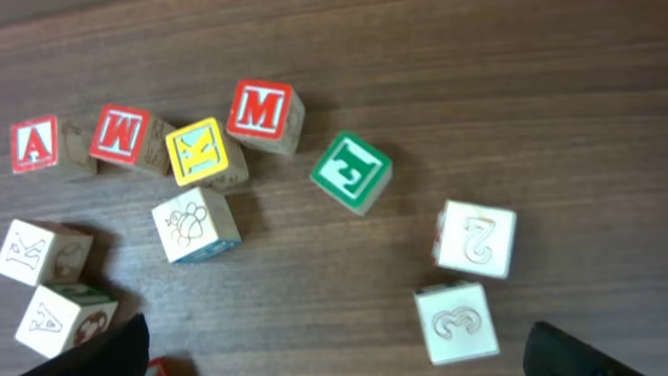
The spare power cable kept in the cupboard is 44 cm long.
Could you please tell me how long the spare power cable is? The spare power cable is 44 cm long.
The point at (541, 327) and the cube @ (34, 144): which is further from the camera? The cube @ (34, 144)
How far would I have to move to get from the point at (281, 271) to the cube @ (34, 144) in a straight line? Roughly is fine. 0.16m
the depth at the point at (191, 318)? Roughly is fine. 0.22m
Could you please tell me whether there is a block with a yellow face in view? Yes, there is.
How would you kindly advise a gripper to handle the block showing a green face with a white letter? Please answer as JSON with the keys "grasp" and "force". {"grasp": "close the fingers on two opposite side faces", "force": "gentle but firm"}
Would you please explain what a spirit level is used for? A spirit level is used to check whether a surface is perfectly horizontal or vertical.
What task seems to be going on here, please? Picking up or sorting toy blocks
